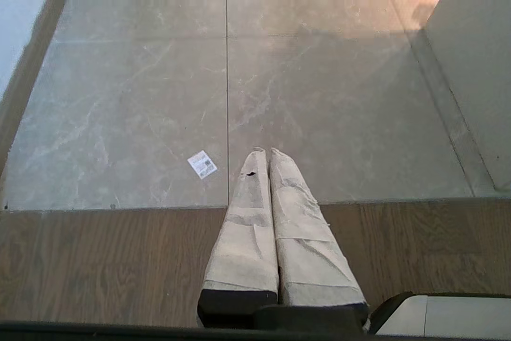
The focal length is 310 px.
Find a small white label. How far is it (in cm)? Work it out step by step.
Pixel: (202, 165)
Edge pixels: (195, 154), (209, 174)
Span in the image = sqrt((209 - 195)^2 + (174 - 154)^2) = 24 px
Real span ≈ 6.8 cm
Depth = focal length * real span / span in the image = 310 * 6.8 / 24 = 87.8 cm
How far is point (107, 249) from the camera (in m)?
0.703
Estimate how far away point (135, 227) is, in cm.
72.6
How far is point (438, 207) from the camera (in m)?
0.747
